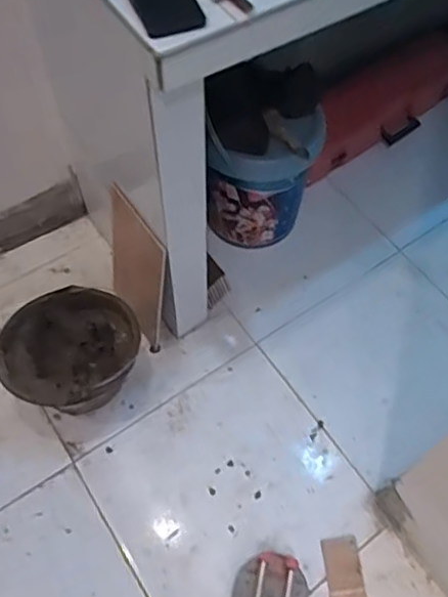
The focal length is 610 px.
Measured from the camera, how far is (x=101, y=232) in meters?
1.765

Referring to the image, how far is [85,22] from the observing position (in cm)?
115.9

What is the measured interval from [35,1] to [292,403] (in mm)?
1006

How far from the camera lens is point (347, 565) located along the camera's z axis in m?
1.276

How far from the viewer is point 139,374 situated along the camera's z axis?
1.490 metres

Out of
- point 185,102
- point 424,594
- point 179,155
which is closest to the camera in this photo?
point 185,102

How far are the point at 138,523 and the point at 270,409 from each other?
38.1 centimetres

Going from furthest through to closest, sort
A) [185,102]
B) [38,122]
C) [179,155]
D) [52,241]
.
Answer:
[52,241] > [38,122] > [179,155] > [185,102]

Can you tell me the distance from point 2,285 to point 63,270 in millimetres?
156

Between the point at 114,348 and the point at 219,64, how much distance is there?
744mm

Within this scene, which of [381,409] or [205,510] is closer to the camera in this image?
[205,510]

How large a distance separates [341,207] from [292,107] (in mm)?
455

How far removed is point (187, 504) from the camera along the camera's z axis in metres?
1.344

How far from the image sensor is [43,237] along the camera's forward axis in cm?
166.3

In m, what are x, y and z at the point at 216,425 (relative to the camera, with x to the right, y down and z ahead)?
(-0.017, 0.292, 1.432)

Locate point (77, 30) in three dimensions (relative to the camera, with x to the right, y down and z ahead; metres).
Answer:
(-0.289, -0.528, 1.173)

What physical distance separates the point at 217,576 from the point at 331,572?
233mm

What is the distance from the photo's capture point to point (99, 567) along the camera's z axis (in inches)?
50.66

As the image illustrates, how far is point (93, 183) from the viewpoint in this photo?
5.378 ft

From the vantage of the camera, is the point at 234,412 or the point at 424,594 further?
the point at 234,412

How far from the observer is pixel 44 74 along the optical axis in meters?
1.252

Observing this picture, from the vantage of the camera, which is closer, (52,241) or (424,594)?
(424,594)

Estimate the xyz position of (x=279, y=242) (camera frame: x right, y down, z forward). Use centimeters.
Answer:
(15.4, -15.5, 165.8)
